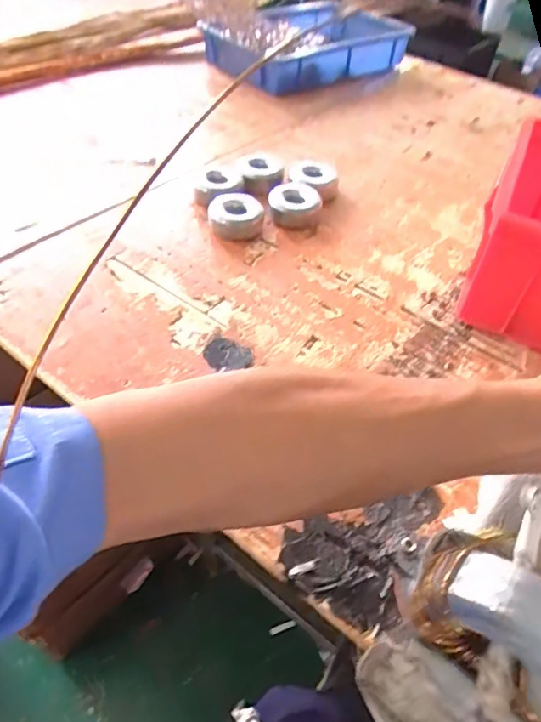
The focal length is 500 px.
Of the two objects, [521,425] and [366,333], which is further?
[366,333]

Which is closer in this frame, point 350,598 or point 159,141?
point 350,598

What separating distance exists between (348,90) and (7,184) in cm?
68.9

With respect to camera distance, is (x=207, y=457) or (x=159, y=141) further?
(x=159, y=141)

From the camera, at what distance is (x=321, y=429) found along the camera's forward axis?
0.800ft

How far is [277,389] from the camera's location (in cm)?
24.5

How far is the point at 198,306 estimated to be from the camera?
1.910 feet

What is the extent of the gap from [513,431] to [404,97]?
95.1 cm

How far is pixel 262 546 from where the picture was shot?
404mm

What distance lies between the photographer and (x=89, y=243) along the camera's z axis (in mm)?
651

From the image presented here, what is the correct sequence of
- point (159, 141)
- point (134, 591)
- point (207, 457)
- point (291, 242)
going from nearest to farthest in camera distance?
point (207, 457) → point (291, 242) → point (159, 141) → point (134, 591)

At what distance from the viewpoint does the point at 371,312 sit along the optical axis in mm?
590

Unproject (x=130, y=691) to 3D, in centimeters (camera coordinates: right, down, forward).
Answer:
(-26.7, 63.0, 98.8)

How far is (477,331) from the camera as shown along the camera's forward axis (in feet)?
1.896

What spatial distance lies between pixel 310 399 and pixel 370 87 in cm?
100.8

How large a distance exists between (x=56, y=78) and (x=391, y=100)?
67.4 centimetres

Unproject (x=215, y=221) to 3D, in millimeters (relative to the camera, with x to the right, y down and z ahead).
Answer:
(-73, -185, 665)

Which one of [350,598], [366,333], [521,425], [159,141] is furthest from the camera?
[159,141]

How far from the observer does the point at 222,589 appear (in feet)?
3.602

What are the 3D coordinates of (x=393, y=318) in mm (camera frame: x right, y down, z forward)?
(145, -50, 589)

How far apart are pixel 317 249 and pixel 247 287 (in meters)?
0.122

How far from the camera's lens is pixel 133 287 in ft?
1.963

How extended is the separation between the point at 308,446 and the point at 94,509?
99mm
